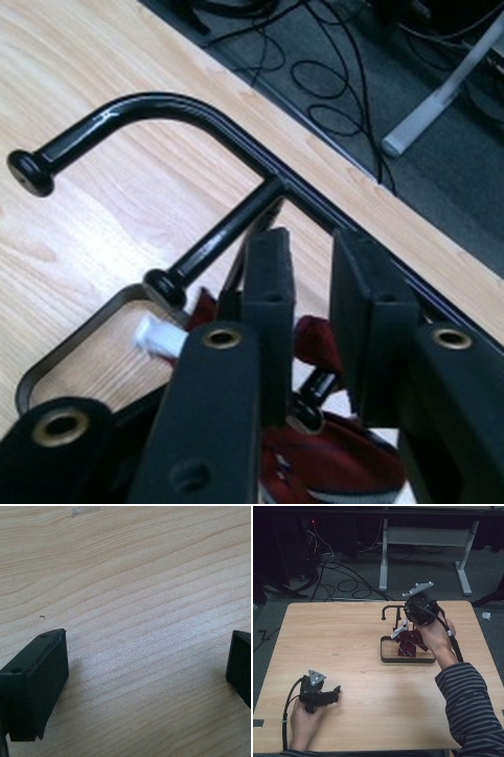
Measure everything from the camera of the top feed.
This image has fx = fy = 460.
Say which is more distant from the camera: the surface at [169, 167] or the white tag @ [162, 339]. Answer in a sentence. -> Of the surface at [169, 167] and the white tag @ [162, 339], the one sitting further away is the surface at [169, 167].
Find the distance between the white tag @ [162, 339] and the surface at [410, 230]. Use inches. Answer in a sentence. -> From the white tag @ [162, 339] to the surface at [410, 230] it is 9.2 inches.
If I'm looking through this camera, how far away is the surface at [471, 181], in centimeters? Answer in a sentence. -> From where the picture was taken, the surface at [471, 181] is about 142.5 centimeters away.
